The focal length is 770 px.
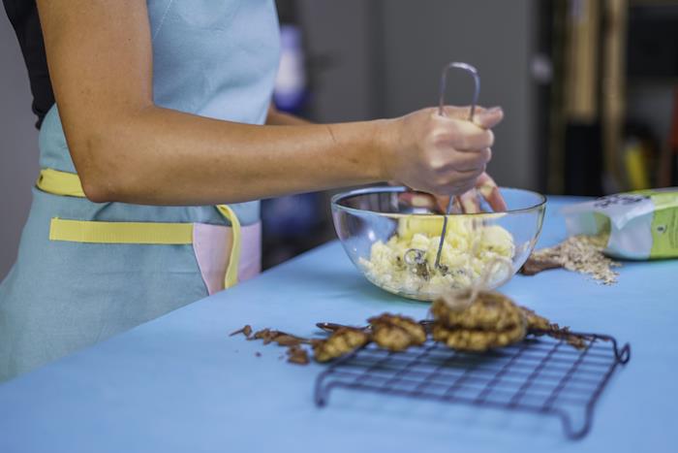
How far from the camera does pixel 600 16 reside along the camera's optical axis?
4.05 metres

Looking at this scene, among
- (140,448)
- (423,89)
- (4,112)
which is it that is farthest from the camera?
(423,89)

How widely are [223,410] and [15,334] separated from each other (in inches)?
22.4

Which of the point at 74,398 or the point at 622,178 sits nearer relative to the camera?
the point at 74,398

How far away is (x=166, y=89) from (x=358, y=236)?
1.16ft

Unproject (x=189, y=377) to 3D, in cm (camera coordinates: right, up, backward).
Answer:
(-15, -15, -75)

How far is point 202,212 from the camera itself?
116cm

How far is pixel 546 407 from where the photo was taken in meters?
0.62

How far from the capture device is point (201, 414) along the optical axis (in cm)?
67

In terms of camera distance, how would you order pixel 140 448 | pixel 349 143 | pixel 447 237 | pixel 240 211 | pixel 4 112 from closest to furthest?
1. pixel 140 448
2. pixel 349 143
3. pixel 447 237
4. pixel 240 211
5. pixel 4 112

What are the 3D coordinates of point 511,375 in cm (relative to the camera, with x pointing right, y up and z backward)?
(16, -14, -72)

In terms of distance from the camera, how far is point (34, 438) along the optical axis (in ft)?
2.10

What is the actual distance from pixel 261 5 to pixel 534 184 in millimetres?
3142

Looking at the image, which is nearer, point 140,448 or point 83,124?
point 140,448

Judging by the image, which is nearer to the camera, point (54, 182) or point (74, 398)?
point (74, 398)

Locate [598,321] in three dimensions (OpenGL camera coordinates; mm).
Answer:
(305, -112, -910)

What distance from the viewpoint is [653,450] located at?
1.95 feet

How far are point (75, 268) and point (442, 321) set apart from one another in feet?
1.89

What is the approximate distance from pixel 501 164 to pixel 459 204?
2.96m

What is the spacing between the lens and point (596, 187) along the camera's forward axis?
418cm

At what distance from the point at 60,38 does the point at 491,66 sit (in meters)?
3.34

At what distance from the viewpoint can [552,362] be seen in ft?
2.44

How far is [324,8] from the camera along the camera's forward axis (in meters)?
3.87
